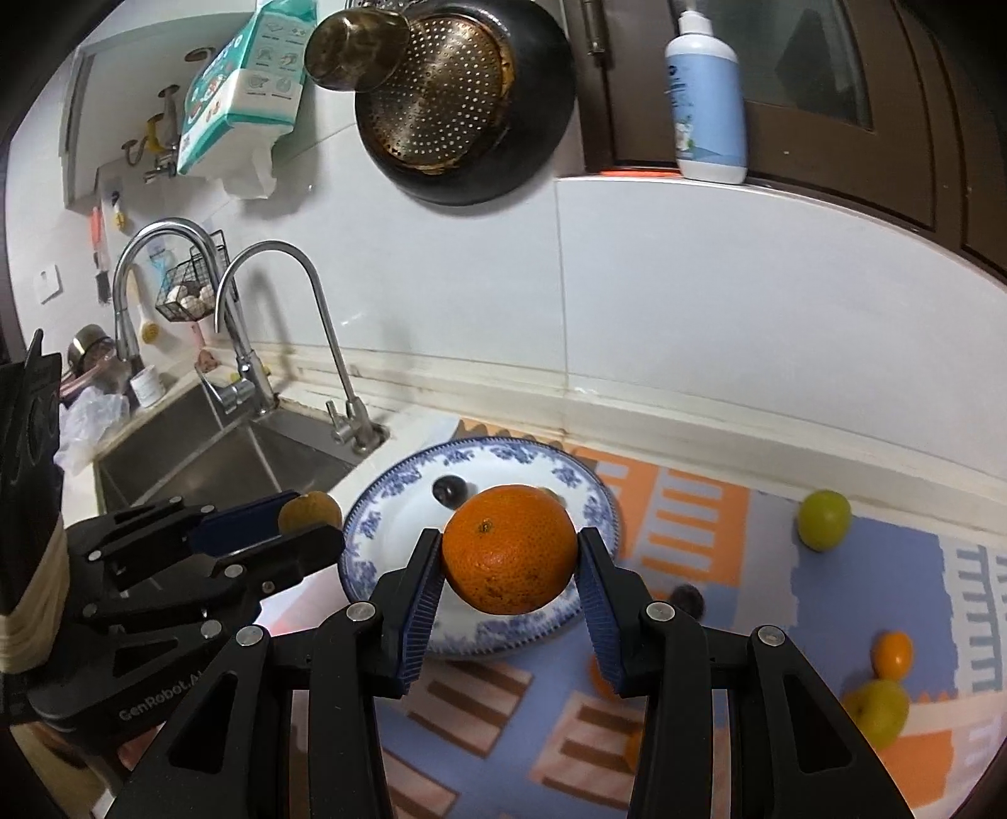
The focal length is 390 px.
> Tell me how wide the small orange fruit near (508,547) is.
0.039 m
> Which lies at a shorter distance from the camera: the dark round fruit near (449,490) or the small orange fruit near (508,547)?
the small orange fruit
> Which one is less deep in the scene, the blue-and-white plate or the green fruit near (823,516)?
the green fruit
